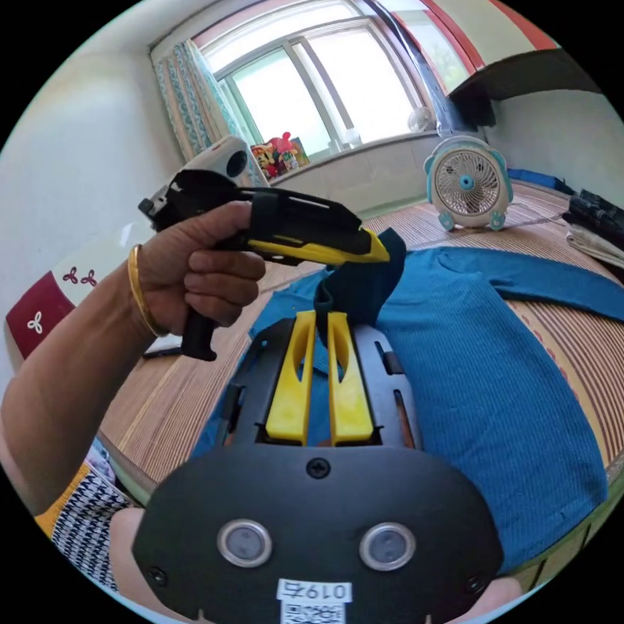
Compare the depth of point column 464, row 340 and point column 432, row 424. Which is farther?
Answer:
Point column 464, row 340 is farther.
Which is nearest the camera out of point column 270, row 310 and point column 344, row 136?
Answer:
Point column 270, row 310 is the nearer one.
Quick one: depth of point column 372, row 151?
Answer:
Point column 372, row 151 sits about 133.6 cm away.
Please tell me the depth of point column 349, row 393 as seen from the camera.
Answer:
Approximately 7.2 cm.
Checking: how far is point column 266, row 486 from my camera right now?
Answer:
The depth is 3.9 cm.
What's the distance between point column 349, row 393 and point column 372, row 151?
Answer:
About 194.8 cm, straight-line.
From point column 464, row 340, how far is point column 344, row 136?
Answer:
approx 207.7 cm
